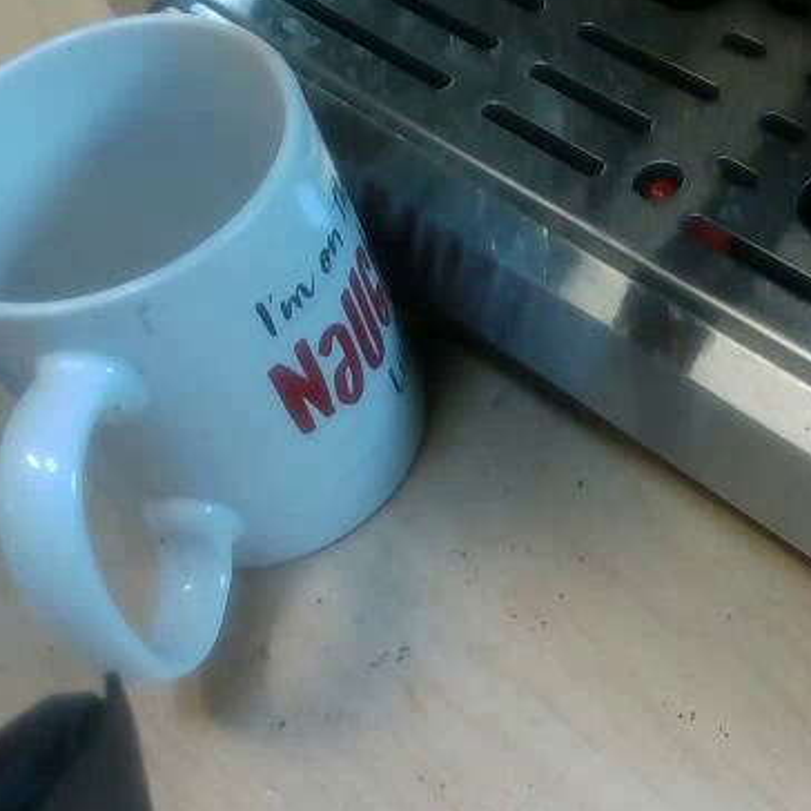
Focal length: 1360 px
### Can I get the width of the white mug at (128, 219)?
7.4 centimetres

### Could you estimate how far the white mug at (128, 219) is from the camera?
30.9 centimetres

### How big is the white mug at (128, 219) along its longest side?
11.8 centimetres

